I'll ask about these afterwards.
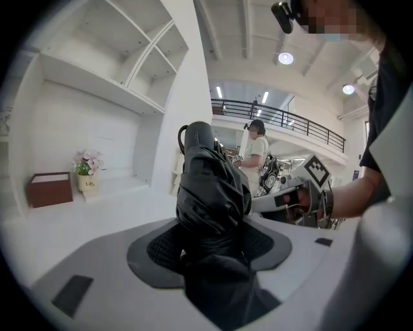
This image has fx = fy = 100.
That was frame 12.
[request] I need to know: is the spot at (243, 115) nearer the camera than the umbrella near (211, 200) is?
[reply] No
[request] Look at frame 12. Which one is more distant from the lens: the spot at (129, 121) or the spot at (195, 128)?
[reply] The spot at (129, 121)
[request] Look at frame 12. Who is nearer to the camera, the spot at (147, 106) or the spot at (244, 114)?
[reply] The spot at (147, 106)
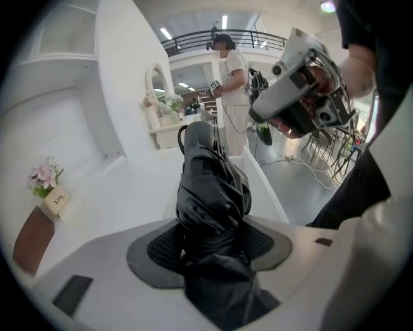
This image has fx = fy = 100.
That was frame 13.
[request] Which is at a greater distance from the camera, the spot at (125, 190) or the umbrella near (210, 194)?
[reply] The spot at (125, 190)
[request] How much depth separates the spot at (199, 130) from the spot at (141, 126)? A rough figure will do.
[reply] 669 mm
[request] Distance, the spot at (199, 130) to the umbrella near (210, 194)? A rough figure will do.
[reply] 73 mm
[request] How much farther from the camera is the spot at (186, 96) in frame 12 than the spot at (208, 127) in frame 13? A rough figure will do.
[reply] 939 mm
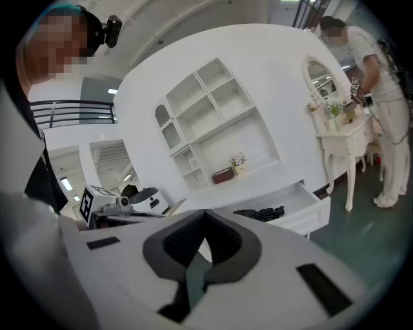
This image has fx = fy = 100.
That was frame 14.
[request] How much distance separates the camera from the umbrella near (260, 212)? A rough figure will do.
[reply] 441 mm
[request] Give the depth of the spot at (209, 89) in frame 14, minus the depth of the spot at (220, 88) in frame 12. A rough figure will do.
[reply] -3169 mm
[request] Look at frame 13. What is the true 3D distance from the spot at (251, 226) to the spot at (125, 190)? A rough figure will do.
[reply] 308 mm
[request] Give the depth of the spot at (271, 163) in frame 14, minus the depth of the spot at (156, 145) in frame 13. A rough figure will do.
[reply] -270 mm
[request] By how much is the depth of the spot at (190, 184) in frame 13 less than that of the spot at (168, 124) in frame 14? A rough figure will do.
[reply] 890 mm
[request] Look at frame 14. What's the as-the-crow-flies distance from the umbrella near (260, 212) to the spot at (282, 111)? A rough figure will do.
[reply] 987 mm
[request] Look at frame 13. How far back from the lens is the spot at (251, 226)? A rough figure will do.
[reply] 76 mm
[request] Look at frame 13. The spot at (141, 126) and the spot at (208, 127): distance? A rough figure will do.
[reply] 976 mm
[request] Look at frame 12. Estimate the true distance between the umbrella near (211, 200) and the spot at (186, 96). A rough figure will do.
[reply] 1362 mm
